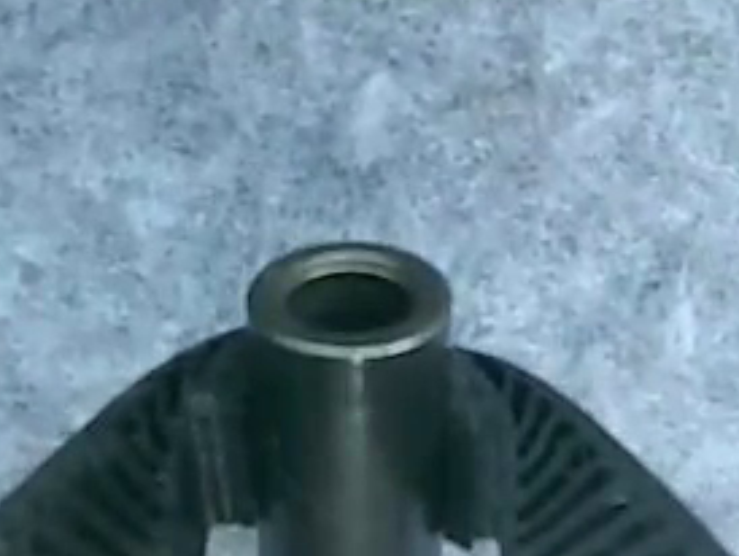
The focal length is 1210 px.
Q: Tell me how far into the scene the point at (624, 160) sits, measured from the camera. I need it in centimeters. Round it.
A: 14
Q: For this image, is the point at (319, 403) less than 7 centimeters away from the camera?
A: no
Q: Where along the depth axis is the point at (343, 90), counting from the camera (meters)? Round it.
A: 0.14
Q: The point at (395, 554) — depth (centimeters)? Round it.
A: 12
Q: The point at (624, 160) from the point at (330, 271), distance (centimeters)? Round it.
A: 4
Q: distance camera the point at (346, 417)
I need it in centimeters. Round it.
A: 11
